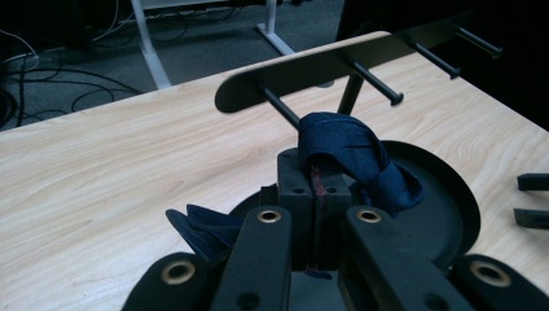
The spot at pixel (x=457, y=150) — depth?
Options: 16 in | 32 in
16 in

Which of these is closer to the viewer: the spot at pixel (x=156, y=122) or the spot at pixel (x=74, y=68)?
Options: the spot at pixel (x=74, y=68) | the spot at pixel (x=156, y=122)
the spot at pixel (x=156, y=122)

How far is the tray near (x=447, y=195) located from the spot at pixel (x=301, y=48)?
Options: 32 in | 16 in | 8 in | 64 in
64 in

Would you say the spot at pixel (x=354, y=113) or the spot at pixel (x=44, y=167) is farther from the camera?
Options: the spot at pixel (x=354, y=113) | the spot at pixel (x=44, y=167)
the spot at pixel (x=354, y=113)

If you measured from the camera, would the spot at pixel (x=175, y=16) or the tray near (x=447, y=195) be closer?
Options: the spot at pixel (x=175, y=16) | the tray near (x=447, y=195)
the tray near (x=447, y=195)

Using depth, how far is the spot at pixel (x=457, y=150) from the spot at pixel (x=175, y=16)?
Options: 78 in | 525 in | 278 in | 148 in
78 in

